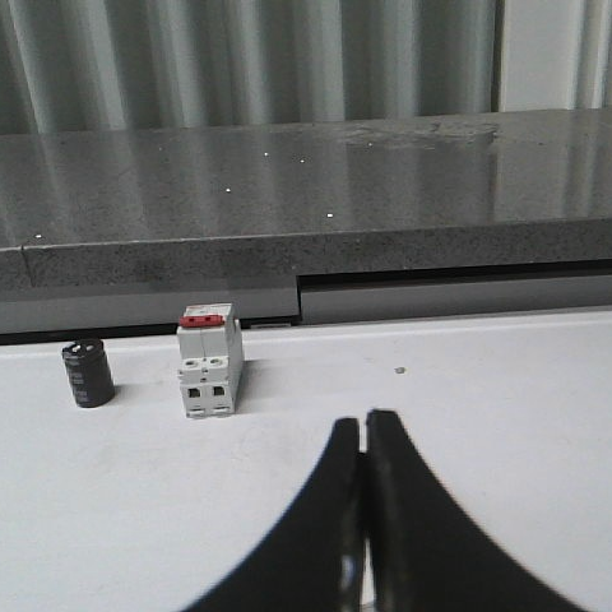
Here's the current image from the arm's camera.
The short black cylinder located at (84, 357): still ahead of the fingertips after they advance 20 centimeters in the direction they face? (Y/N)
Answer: Y
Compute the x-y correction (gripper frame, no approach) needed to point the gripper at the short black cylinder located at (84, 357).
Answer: Left: 8.3 inches, then down: 5.6 inches
